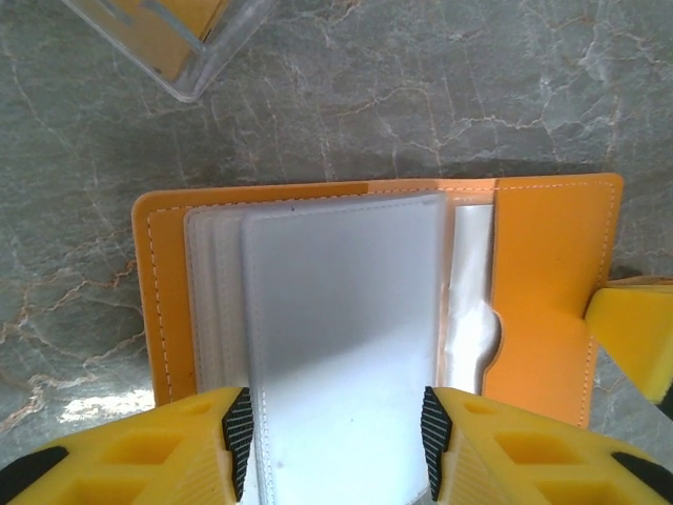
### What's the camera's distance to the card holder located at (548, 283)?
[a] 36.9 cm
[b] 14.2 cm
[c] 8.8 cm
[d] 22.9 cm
b

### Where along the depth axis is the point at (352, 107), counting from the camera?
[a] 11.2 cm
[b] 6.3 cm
a

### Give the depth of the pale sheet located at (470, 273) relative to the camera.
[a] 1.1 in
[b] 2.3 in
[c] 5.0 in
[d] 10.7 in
c

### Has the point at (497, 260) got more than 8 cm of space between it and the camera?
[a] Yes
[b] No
a

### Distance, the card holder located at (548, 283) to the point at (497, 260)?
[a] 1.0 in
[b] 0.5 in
a

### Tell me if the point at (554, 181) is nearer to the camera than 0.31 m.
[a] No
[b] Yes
b

